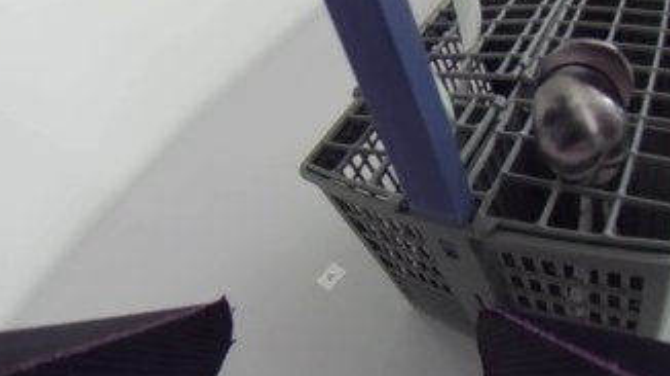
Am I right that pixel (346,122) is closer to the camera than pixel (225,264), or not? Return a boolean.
True
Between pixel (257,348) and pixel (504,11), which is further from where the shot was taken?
Pixel (257,348).
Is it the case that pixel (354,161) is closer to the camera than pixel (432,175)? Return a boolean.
False
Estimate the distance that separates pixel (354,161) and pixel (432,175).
6.3 centimetres.
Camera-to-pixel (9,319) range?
51.1 centimetres.
